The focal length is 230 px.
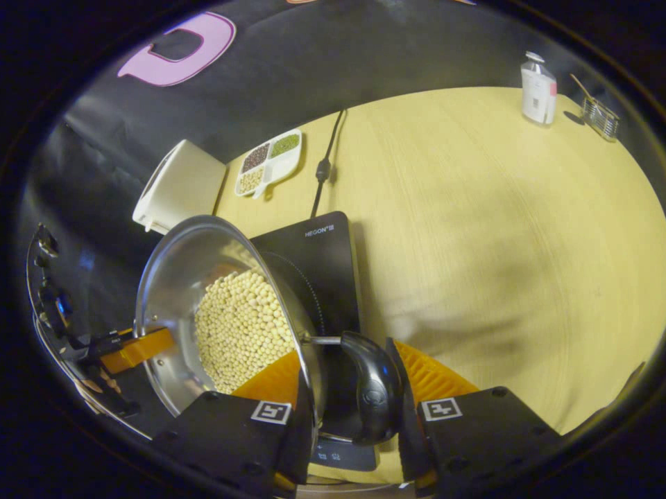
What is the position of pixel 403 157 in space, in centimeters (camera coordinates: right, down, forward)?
(9.9, -15.2, 28.6)

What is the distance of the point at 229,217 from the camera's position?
0.403 metres

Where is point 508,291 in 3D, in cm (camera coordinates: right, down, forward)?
(17.6, 4.7, 17.0)

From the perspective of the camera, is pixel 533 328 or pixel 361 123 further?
pixel 361 123

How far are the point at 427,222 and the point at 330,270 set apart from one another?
12.9 centimetres

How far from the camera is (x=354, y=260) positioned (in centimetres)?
20.3

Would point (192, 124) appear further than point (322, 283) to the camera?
Yes

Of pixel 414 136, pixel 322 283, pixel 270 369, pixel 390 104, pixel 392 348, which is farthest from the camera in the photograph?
pixel 390 104

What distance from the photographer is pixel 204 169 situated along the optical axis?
415 millimetres

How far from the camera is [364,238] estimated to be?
0.266m

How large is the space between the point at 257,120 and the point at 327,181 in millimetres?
265

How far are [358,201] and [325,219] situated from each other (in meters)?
0.083

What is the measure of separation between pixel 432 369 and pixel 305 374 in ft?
0.218

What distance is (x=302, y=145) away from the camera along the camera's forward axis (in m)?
0.396

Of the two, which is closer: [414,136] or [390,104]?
[414,136]

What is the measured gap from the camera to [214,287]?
0.820 ft

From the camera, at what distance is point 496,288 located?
0.177 metres

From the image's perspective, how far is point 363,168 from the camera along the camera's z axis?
1.012 feet

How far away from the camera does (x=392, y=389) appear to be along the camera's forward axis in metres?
0.081

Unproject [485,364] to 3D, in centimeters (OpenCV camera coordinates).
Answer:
(14.8, 12.9, 15.3)

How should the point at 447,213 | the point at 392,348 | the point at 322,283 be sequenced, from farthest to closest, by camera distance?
the point at 447,213
the point at 322,283
the point at 392,348

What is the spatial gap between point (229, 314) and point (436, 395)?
0.750ft

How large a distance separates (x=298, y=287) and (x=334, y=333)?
60mm
